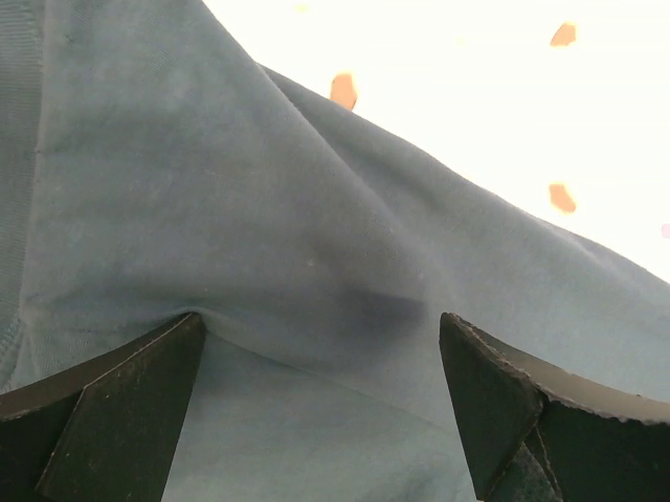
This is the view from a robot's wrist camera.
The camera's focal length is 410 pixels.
The spot at (434, 307) lies at roughly 16.2 centimetres from the camera.
The vector from the spot at (549, 176) to the spot at (203, 136) has a length of 14.9 centimetres.
The spot at (415, 204) sits 16.1 centimetres from the camera.
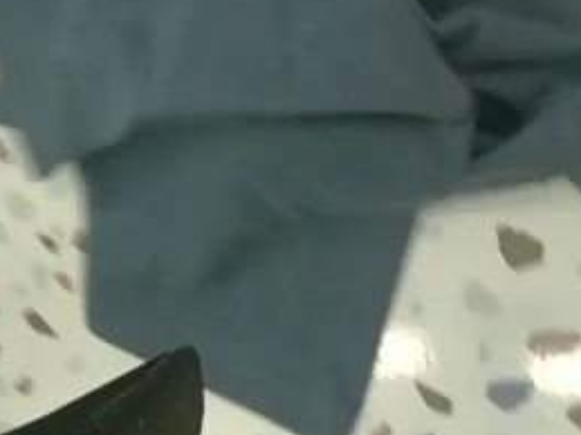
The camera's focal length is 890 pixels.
The spot at (483, 211) lies at roughly 32.6 centimetres from the camera.
The vector from the spot at (57, 39) to the spot at (483, 211) has a length of 16.8 centimetres.
The spot at (557, 205) sits 31.4 centimetres from the camera.
